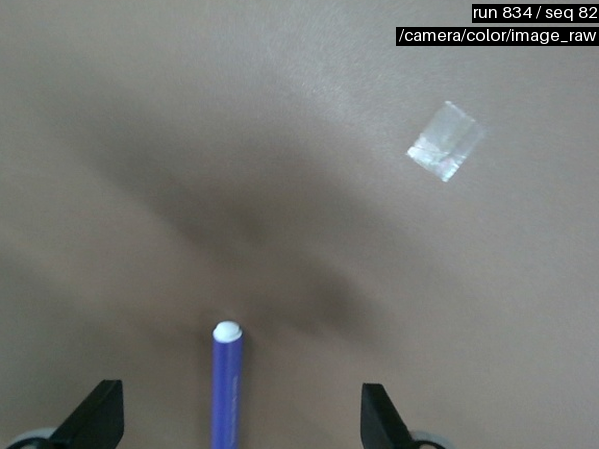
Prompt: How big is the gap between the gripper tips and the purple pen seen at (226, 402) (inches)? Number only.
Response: 2.8

